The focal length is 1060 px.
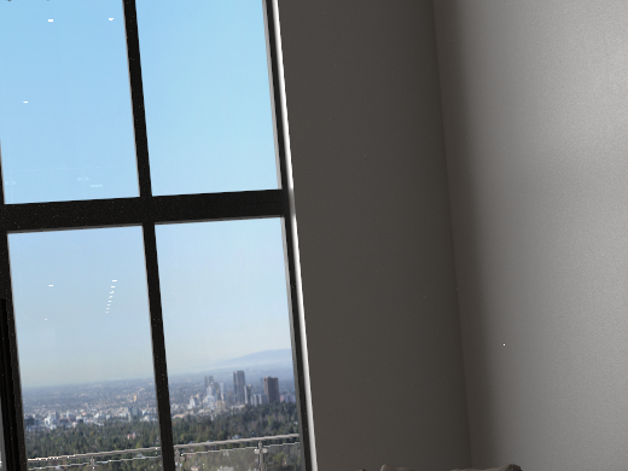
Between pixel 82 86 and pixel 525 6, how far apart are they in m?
2.63

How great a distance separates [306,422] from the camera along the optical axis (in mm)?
6318

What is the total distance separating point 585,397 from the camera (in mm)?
4877

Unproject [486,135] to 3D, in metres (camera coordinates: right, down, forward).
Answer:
(0.93, -0.53, 5.93)

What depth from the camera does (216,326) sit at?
6.39 meters

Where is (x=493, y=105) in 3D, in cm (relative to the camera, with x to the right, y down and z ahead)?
(95, -68, 582)

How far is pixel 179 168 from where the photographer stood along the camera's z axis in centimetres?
648

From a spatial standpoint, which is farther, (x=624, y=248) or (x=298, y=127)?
(x=298, y=127)

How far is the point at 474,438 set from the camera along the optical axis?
6280 mm

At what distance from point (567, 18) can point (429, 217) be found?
1.80m

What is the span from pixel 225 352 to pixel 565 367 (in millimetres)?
2185

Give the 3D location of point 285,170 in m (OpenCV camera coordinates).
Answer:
(-0.17, -0.38, 6.51)

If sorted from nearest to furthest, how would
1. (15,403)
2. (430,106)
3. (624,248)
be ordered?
(624,248), (15,403), (430,106)

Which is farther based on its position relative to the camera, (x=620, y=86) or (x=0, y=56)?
(x=0, y=56)

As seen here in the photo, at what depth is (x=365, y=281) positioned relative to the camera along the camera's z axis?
6.35 m

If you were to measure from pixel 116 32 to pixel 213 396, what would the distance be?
2.27m

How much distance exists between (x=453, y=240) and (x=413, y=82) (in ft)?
3.22

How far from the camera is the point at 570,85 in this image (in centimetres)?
494

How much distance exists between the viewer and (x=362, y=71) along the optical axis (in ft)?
21.4

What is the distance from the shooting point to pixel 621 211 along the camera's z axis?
4521 mm

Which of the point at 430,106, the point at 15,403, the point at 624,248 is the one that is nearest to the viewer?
the point at 624,248

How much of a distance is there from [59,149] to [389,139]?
197 cm

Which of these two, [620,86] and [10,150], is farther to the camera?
[10,150]
